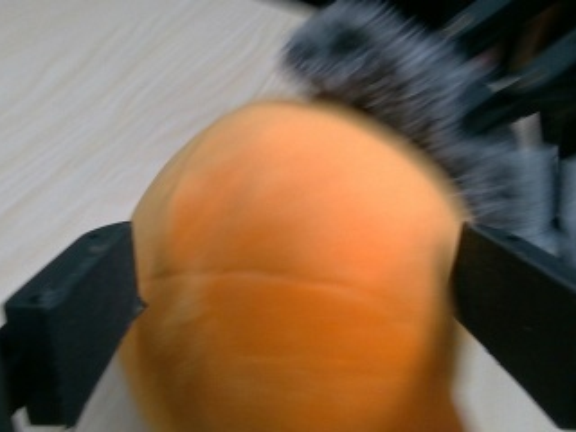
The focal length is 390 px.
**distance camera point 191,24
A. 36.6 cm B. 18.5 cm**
A. 36.6 cm

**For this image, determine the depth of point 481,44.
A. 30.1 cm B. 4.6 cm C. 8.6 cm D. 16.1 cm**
D. 16.1 cm

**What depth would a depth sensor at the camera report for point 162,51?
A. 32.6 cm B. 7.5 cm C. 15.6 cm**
A. 32.6 cm

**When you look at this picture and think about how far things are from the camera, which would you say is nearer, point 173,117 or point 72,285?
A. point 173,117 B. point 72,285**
B. point 72,285

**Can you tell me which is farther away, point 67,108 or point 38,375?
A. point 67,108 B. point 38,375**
A. point 67,108

